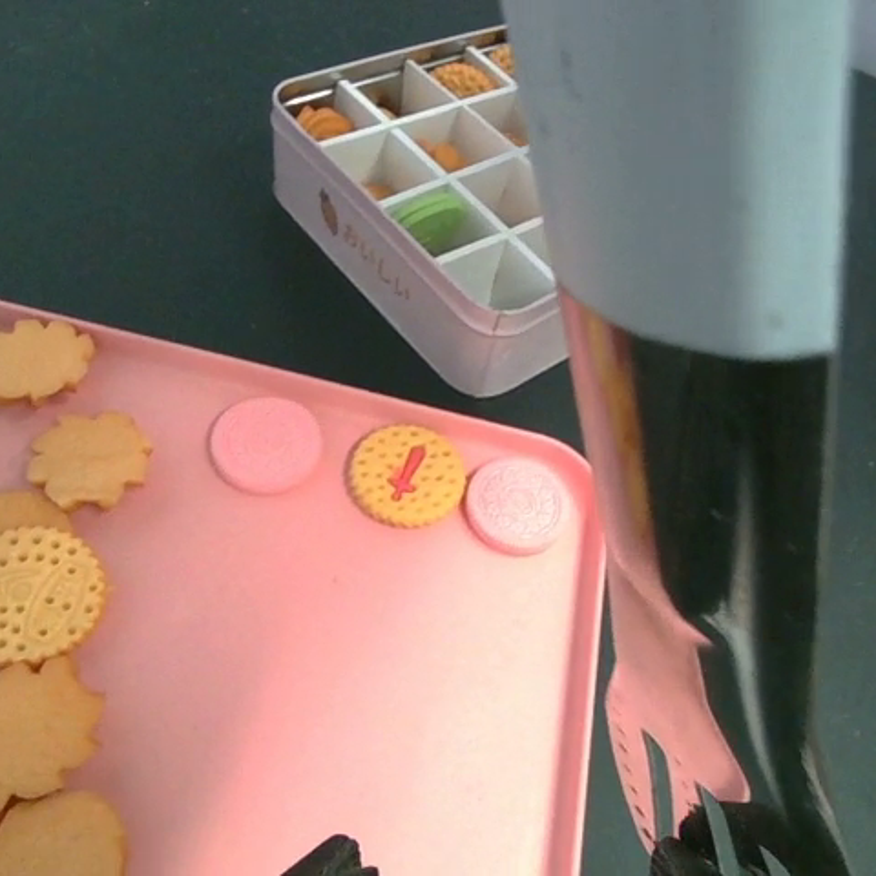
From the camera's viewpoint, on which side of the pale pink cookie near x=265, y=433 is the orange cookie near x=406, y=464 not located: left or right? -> Left.
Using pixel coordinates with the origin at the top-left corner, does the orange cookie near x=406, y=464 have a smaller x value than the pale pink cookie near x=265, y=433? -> No.
